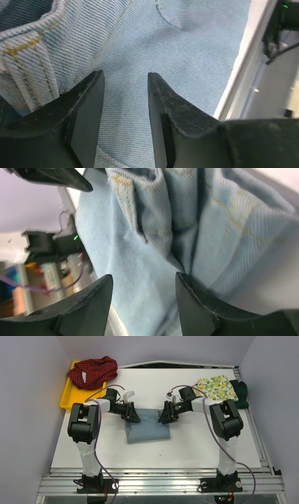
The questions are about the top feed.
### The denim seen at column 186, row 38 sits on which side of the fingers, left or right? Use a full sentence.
The lateral correction needed for the denim seen at column 186, row 38 is to the right.

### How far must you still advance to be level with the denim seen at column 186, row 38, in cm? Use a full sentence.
In the pointing direction, the distance still to close between the jaws and the denim seen at column 186, row 38 is 5.9cm.

